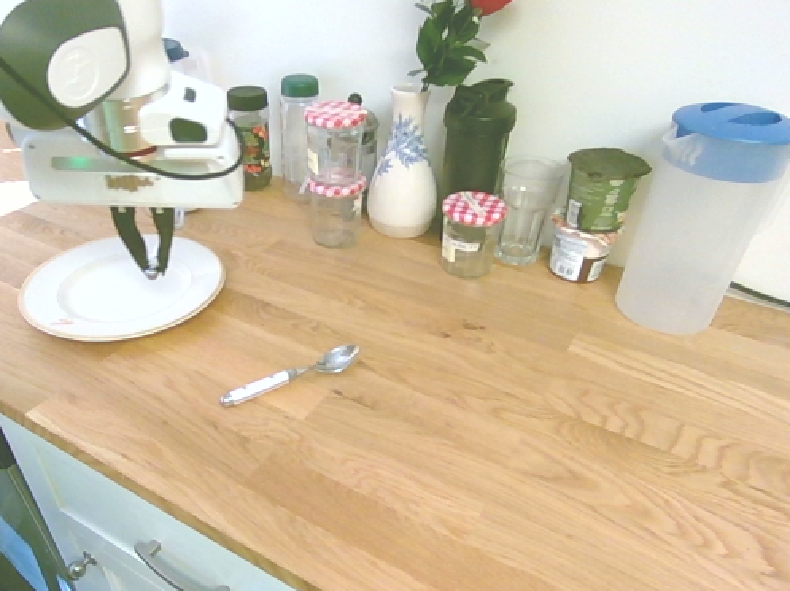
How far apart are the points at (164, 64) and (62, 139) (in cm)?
11.4
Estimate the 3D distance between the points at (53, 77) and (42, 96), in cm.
1.4
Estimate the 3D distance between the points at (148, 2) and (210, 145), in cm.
11.6
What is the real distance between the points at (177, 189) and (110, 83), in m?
0.15
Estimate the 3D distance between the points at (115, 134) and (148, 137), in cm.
2.6
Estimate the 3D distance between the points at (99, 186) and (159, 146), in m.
0.07
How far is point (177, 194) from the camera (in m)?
0.58
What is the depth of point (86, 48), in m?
0.41
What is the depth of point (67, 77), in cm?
40.2
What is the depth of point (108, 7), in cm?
40.9
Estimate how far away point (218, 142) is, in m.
0.53
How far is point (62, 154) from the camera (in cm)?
55.2
